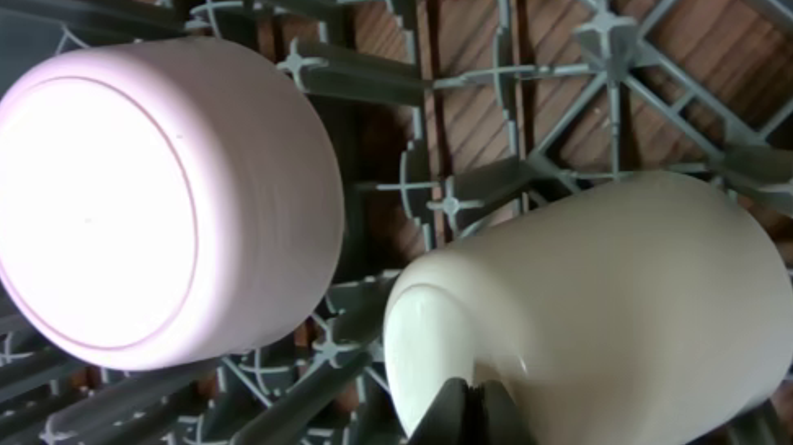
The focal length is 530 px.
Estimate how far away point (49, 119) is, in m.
0.149
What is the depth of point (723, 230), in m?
0.132
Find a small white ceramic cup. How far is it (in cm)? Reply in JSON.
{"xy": [607, 330], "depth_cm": 10.7}
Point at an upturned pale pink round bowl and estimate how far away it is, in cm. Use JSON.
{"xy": [150, 202], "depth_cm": 14.4}
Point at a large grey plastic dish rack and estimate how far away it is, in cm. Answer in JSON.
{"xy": [607, 36], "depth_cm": 10.9}
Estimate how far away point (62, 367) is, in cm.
24.8
